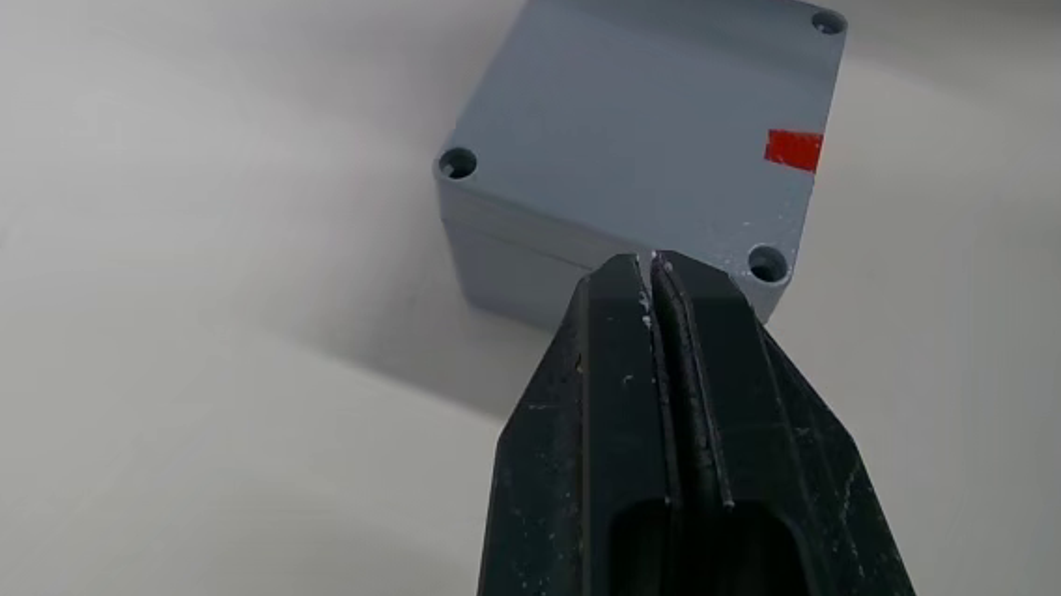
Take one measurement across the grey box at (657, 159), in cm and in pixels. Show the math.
True span ≈ 6.9 cm
Edges: (463, 109), (809, 199)
Span in the image = √((809 − 463)² + (199 − 109)²) = 358 px
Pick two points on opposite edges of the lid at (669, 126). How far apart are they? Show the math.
True span ≈ 6.7 cm
Edges: (487, 76), (813, 166)
Span in the image = √((813 − 487)² + (166 − 76)²) = 338 px
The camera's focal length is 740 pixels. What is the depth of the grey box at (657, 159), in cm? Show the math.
Depth = focal length × true span / span in the image = 740 × 6.9 / 358 = 14.3 cm
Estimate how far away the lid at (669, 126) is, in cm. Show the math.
Depth = focal length × true span / span in the image = 740 × 6.7 / 338 = 14.7 cm
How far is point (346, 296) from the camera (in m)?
0.183
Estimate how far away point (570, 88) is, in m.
0.150
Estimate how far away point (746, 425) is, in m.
0.063
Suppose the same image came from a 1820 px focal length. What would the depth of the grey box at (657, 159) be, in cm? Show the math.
Depth = focal length × true span / span in the image = 1820 × 6.9 / 358 = 35.1 cm
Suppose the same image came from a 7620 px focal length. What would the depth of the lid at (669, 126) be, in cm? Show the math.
Depth = focal length × true span / span in the image = 7620 × 6.7 / 338 = 151.0 cm
